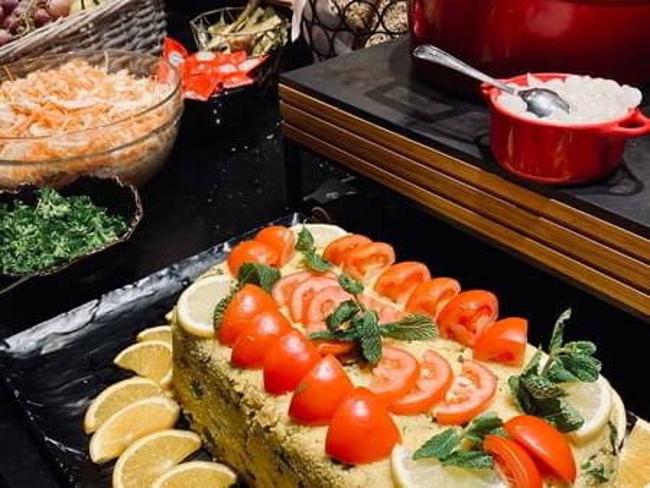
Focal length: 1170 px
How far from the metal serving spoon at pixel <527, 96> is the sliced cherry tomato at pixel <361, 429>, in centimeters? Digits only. 28.0
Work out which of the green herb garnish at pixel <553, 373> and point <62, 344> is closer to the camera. green herb garnish at pixel <553, 373>
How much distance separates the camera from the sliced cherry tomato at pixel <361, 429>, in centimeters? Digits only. 75.2
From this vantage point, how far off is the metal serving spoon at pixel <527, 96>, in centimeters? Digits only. 85.5
